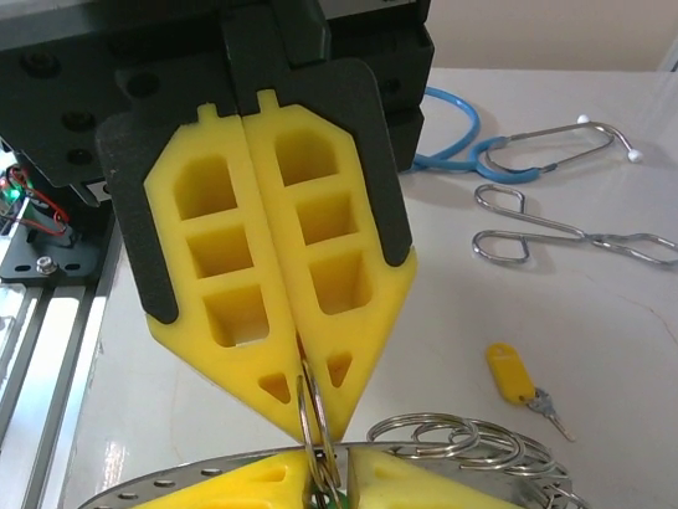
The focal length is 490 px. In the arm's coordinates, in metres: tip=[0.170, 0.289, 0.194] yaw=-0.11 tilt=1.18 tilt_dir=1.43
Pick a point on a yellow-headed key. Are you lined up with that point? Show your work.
Yellow-headed key: pixel (509, 371)
Spot straight below the gripper: (329, 472)
Error right in the picture: about 0.135 m
Error up in the picture: about 0.139 m
Picture right, in the arm's axes = (cos(yaw), sin(yaw)) = (cos(-0.11), sin(-0.11)) = (0.994, -0.110)
Picture up, in the arm's axes = (-sin(yaw), cos(yaw)) = (0.110, 0.994)
Move = error right * picture right + error up * picture up = 0.135 * (0.994, -0.110) + 0.139 * (0.110, 0.994) = (0.149, 0.123) m
Target = tip + move = (0.170, 0.289) + (0.149, 0.123) = (0.319, 0.412) m
Distance to move = sqrt(0.149^2 + 0.123^2) = 0.193 m
Lined up (within 0.02 m)? 0.193 >= 0.02, so no
